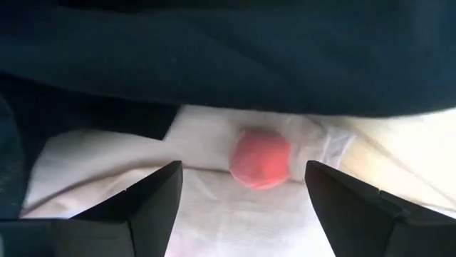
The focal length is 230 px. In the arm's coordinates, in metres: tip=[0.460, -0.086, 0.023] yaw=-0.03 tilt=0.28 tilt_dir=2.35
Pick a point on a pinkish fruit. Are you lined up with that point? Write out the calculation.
Pinkish fruit: pixel (261, 157)
Going straight down, the gripper lands at: (249, 167)
Offset right in the image ≈ 0.005 m
Offset up in the image ≈ 0.005 m
Image right, in the arm's axes = (cos(yaw), sin(yaw)) = (cos(-0.03), sin(-0.03)) = (1.000, -0.030)
Image up, in the arm's axes = (-sin(yaw), cos(yaw)) = (0.030, 1.000)
Move = offset right × image right + offset up × image up = 0.005 × (1.000, -0.030) + 0.005 × (0.030, 1.000) = (0.005, 0.005) m
Target = tip + move = (0.460, -0.086) + (0.005, 0.005) = (0.465, -0.081) m
Distance to move = √(0.005² + 0.005²) = 0.007 m
Lined up (within 0.02 m)? 0.007 < 0.02, so yes
